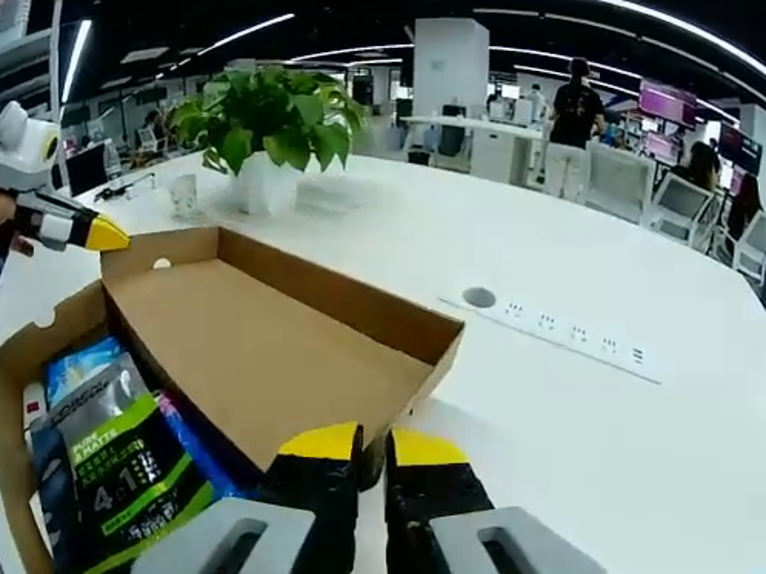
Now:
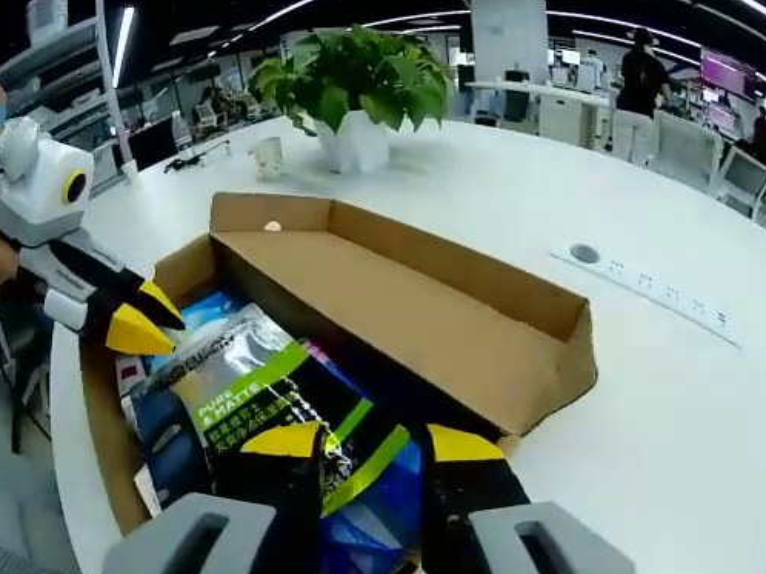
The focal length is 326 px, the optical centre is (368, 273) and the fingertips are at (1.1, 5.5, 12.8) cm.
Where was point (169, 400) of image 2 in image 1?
[55, 437]
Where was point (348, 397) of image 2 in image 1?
[176, 450]
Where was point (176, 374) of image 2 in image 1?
[63, 413]
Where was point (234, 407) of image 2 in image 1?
[97, 448]
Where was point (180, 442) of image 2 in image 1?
[59, 474]
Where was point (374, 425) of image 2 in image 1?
[192, 477]
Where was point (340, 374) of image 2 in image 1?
[177, 427]
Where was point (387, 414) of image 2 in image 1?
[202, 468]
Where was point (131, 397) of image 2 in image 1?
[30, 431]
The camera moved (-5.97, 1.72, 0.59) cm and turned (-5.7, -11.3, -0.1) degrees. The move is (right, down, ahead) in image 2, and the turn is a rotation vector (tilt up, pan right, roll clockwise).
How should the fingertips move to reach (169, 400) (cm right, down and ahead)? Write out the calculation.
Same point in image 1: (55, 437)
Lens distortion: too large to triangulate
Estimated depth ≈ 15.7 cm
Right of the camera ≈ -11.8 cm
Down from the camera ≈ 7.6 cm
From the fingertips = (right, down, depth) - fingertips = (-11.8, 7.6, 15.7) - (1.1, 5.5, 12.8) = (-12.9, 2.1, 2.9) cm
Is that point where the fingertips would close? no
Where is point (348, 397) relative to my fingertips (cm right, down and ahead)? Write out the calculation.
Same point in image 1: (176, 450)
Lens distortion: too large to triangulate
Estimated depth ≈ 14.7 cm
Right of the camera ≈ -1.0 cm
Down from the camera ≈ 5.9 cm
From the fingertips = (right, down, depth) - fingertips = (-1.0, 5.9, 14.7) - (1.1, 5.5, 12.8) = (-2.1, 0.4, 1.9) cm
Is that point where the fingertips would close? no
